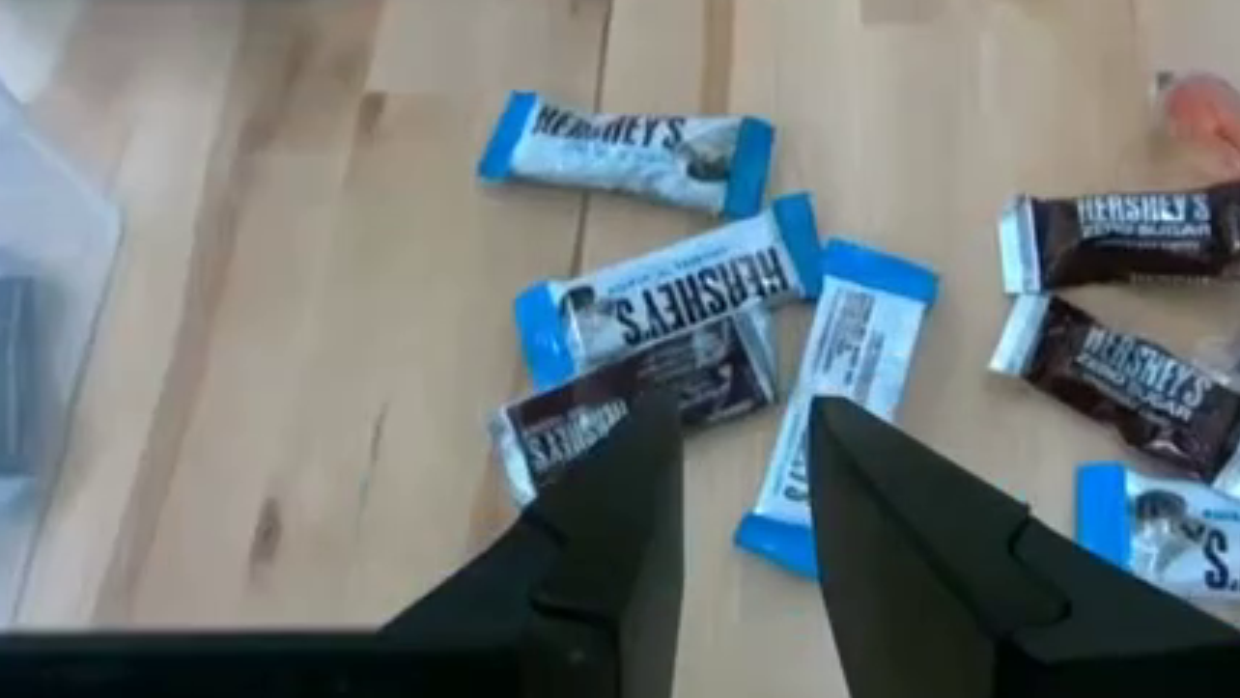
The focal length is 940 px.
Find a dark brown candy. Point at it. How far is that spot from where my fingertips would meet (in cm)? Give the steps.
Where the fingertips would meet: pixel (750, 436), depth ~ 11.0 cm
Dark brown candy: pixel (1212, 432), depth ~ 23.8 cm
Ahead = object depth - fingertip depth = 23.8 - 11.0 = 12.8 cm
Right of the fingertips ~ 13.0 cm
Down from the fingertips ~ 2.2 cm
Straight-line distance = sqrt(ahead**2 + right**2 + down**2) = sqrt(12.8**2 + 13.0**2 + 2.2**2) = 18.4 cm
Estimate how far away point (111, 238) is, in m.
0.321
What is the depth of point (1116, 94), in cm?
29.4
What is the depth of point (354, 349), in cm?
29.2
